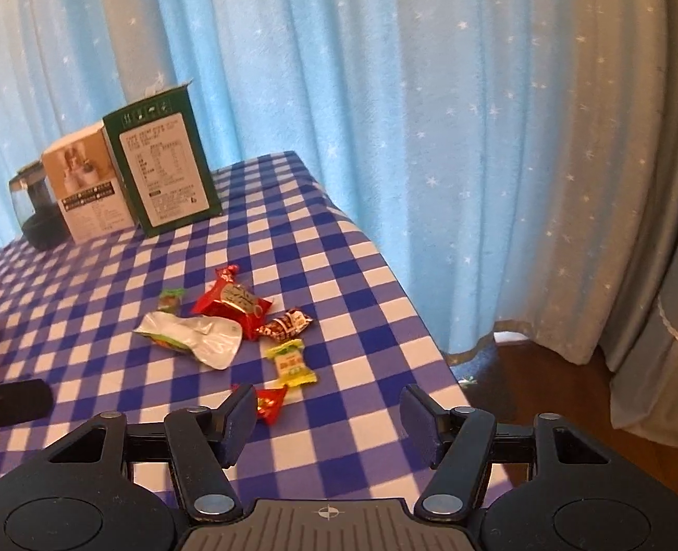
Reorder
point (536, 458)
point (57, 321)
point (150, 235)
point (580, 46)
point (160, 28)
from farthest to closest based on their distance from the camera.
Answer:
point (580, 46), point (160, 28), point (150, 235), point (57, 321), point (536, 458)

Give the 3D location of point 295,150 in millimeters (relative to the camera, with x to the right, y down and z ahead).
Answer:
(-93, -271, 814)

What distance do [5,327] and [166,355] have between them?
332 mm

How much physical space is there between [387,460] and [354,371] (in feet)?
0.272

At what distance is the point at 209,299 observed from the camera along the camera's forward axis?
0.344m

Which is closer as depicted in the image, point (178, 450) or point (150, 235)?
point (178, 450)

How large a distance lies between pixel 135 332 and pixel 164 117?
30.2cm

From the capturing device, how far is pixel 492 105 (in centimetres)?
74.3

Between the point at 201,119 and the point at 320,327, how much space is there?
2.142 ft

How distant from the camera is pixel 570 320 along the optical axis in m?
1.079

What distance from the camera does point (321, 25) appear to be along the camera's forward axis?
69.8cm

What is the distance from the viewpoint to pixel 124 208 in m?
0.585

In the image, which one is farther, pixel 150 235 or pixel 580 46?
pixel 580 46

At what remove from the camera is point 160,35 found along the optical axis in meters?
0.616

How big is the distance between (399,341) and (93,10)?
3.263 feet

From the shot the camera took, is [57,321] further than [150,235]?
No

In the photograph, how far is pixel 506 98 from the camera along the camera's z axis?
0.739m

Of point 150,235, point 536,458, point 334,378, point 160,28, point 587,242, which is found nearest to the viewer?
point 536,458

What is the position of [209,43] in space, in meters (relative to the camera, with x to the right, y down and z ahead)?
(-0.276, -0.511, 0.707)

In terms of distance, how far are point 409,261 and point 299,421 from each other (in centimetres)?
77.6

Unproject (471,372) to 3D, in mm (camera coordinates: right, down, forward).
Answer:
(427, 308, 1176)

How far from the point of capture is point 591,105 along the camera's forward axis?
2.422ft

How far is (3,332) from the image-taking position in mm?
405
